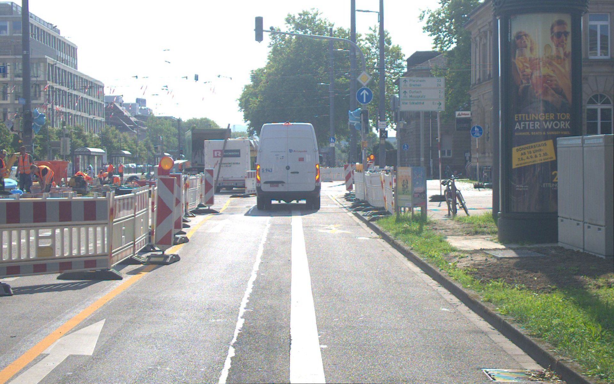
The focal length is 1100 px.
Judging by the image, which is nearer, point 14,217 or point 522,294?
point 522,294

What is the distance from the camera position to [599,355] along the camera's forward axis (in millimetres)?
8105

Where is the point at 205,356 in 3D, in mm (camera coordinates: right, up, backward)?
(-783, -1316, -8606)

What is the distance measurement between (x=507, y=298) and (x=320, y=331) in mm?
2490

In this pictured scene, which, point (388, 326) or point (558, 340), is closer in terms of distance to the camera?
point (558, 340)

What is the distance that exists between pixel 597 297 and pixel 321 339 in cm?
339

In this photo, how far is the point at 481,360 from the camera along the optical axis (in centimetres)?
869

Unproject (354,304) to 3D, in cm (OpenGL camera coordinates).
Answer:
(53, -125, -1182)

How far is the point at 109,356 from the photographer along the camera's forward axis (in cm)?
849

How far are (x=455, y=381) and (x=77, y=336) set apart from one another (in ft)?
11.2

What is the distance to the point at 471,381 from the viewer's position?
25.9 feet

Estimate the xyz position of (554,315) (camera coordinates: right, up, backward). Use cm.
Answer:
(223, -113, -979)

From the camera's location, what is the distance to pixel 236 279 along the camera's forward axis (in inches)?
551

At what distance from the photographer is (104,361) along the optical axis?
320 inches

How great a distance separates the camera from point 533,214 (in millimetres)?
18935

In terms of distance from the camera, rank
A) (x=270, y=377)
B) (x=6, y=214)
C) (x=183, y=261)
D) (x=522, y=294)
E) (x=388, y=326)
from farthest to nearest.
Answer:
(x=183, y=261) > (x=6, y=214) > (x=522, y=294) > (x=388, y=326) > (x=270, y=377)

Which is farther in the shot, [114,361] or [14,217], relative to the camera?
[14,217]

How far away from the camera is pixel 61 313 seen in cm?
1081

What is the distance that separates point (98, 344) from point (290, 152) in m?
23.9

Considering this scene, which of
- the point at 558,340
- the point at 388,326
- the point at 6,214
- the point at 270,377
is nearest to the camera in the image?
the point at 270,377

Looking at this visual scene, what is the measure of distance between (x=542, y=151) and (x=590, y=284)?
6.86 meters

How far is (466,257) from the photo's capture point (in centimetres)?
1586

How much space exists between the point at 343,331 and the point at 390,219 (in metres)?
14.6
